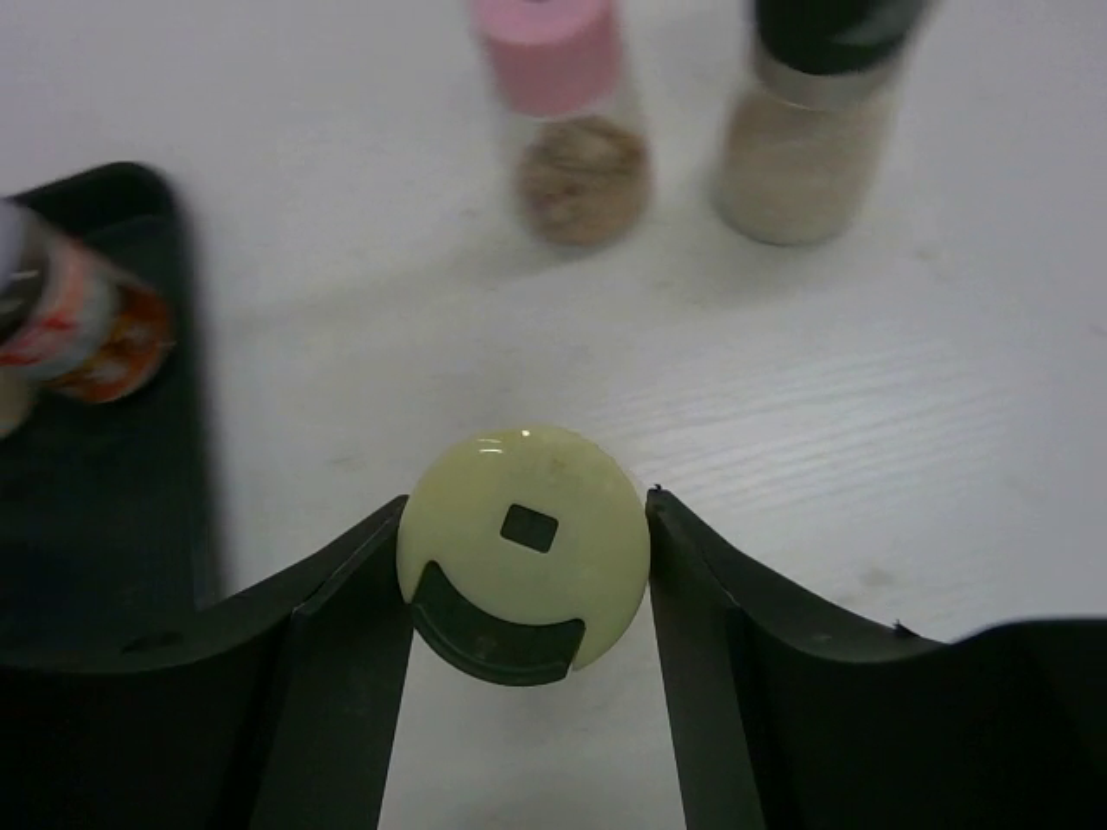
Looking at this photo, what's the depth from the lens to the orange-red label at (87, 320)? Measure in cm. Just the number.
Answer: 27.0
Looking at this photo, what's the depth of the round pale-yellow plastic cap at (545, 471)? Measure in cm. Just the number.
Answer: 11.8
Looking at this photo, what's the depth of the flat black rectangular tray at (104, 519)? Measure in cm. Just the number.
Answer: 29.3
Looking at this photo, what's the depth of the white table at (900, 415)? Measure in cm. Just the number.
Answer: 25.1
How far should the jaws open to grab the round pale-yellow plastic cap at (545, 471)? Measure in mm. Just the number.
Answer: 44
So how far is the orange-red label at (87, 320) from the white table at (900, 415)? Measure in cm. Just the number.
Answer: 31.9
